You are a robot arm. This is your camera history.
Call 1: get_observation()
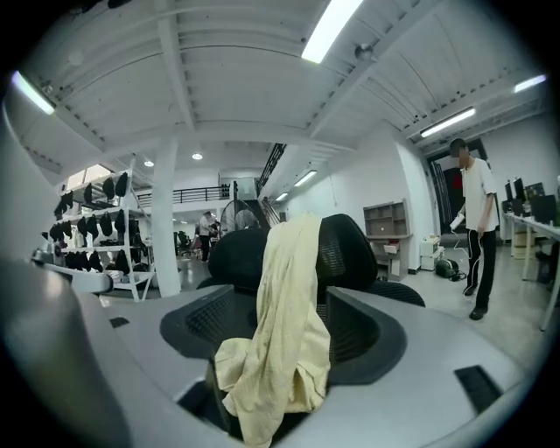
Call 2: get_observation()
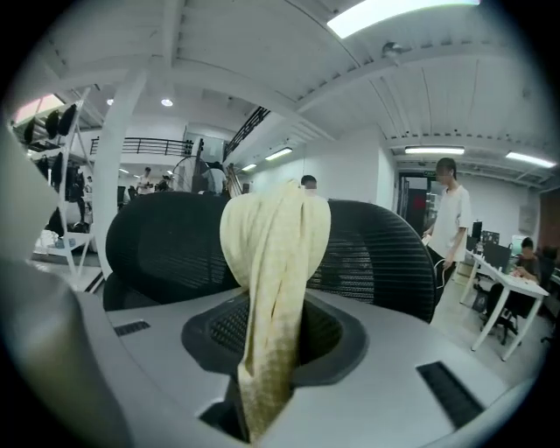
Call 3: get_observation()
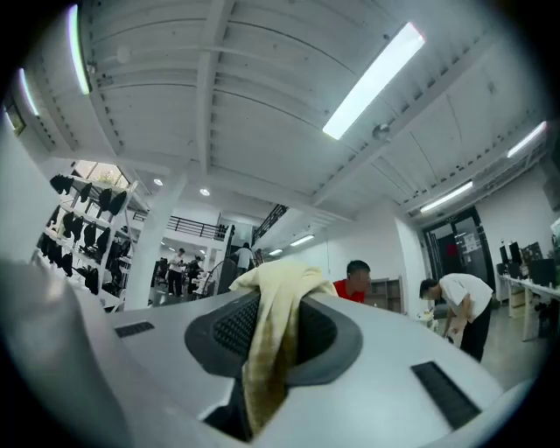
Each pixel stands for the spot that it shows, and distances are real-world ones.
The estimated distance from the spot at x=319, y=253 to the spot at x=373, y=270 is 1.7 m.
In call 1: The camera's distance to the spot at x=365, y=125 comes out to 2.0 m.
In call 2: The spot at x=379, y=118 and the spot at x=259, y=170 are 4.5 m apart.
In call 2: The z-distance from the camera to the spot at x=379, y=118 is 1.7 m.
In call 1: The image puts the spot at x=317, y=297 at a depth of 0.2 m.
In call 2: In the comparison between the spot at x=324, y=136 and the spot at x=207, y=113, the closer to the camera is the spot at x=324, y=136.
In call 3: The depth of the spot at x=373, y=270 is 2.2 m.
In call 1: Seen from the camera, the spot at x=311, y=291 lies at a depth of 0.2 m.
